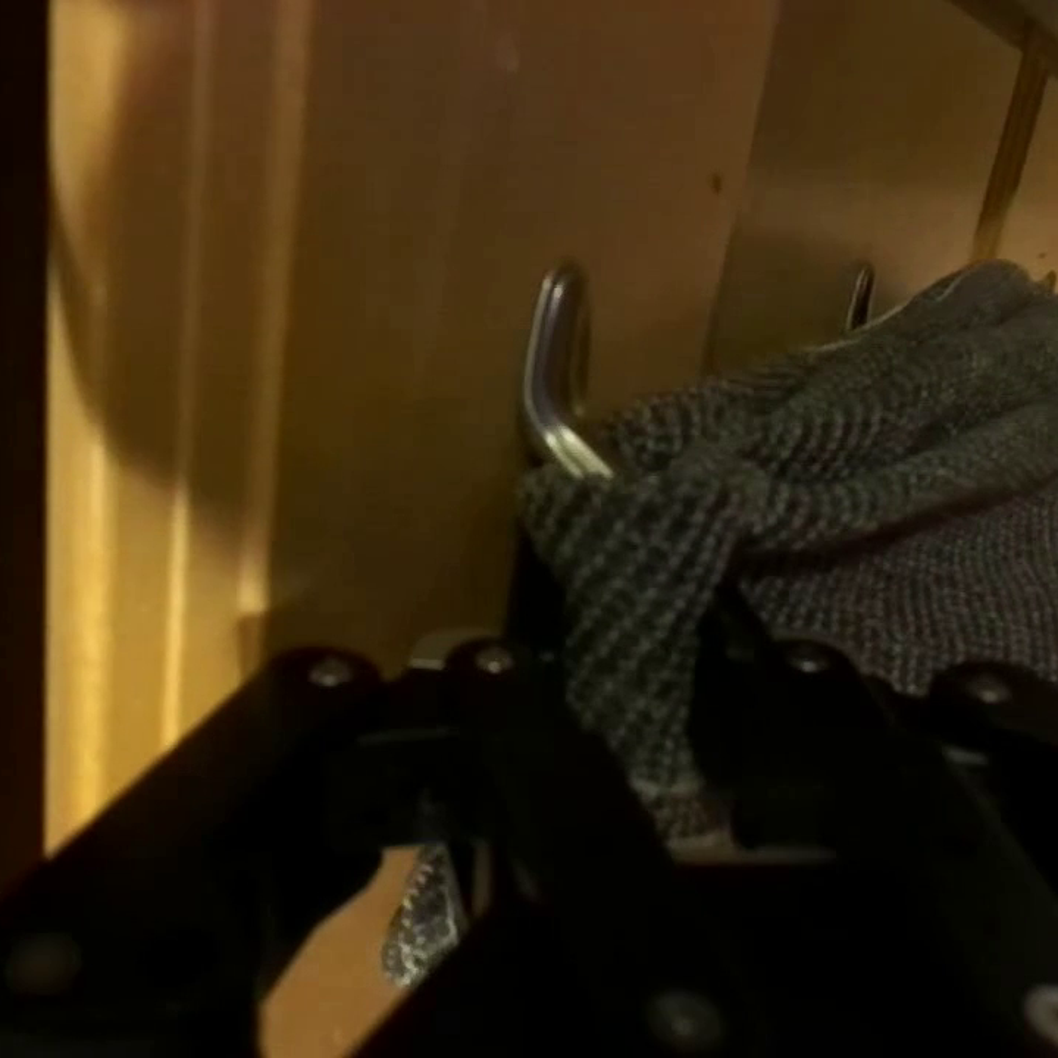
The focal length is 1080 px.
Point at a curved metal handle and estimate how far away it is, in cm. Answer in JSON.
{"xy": [560, 318], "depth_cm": 16.2}
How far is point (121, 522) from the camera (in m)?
0.128
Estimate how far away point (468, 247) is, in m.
0.144
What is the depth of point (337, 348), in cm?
13.2
